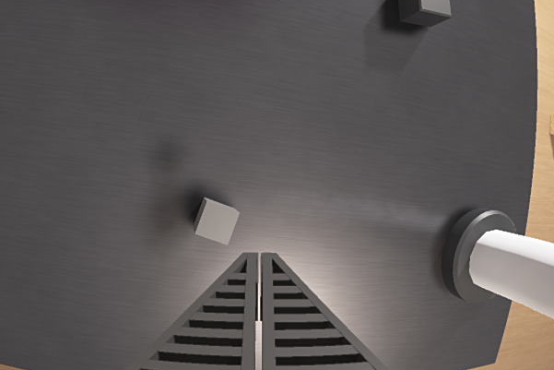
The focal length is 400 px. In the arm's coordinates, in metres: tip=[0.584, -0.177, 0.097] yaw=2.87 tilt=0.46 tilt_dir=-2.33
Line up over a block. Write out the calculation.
Block: pixel (216, 220)
Spot straight below the gripper: (216, 216)
Gap right in the picture ~ 0.000 m
Gap up in the picture ~ -0.002 m
Picture right, in the arm's axes = (cos(yaw), sin(yaw)) = (cos(2.87), sin(2.87)) = (-0.963, 0.268)
Picture up, in the arm's axes = (-sin(yaw), cos(yaw)) = (-0.268, -0.963)
Move = gap right * picture right + gap up * picture up = 0.000 * (-0.963, 0.268) + (-0.002) * (-0.268, -0.963) = (0.001, 0.002) m
Target = tip + move = (0.584, -0.177) + (0.001, 0.002) = (0.585, -0.175) m
Length of the move = sqrt(0.001**2 + 0.002**2) = 0.002 m
Already lined up (within 0.02 m)? 0.002 < 0.02, so yes
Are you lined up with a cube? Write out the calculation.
Cube: pixel (423, 1)
Spot straight below the gripper: (216, 216)
Gap right in the picture ~ 0.157 m
Gap up in the picture ~ 0.165 m
Picture right, in the arm's axes = (cos(yaw), sin(yaw)) = (cos(2.87), sin(2.87)) = (-0.963, 0.268)
Picture up, in the arm's axes = (-sin(yaw), cos(yaw)) = (-0.268, -0.963)
Move = gap right * picture right + gap up * picture up = 0.157 * (-0.963, 0.268) + 0.165 * (-0.268, -0.963) = (-0.195, -0.117) m
Target = tip + move = (0.584, -0.177) + (-0.195, -0.117) = (0.389, -0.294) m
Length of the move = sqrt((-0.195)**2 + (-0.117)**2) = 0.227 m
Lined up (within 0.02 m)? 0.227 >= 0.02, so no
